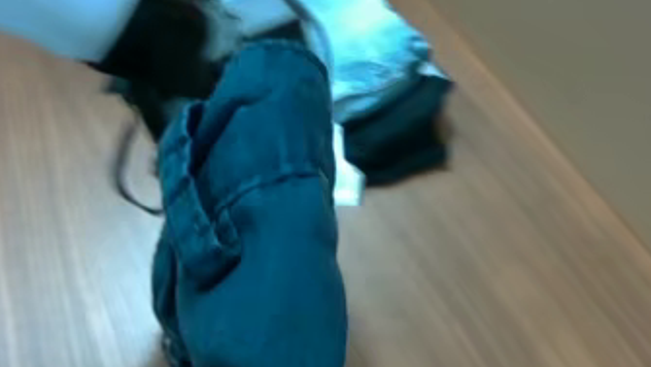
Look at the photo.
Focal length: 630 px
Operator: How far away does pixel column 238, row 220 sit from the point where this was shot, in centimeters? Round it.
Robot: 12 cm
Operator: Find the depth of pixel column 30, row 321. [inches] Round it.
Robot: 21 in
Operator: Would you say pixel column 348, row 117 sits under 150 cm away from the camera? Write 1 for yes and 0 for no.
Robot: 1
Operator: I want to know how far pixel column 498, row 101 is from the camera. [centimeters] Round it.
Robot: 75 cm
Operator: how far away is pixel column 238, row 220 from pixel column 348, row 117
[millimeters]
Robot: 527 mm
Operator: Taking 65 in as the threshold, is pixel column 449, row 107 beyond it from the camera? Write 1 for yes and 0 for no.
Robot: 0
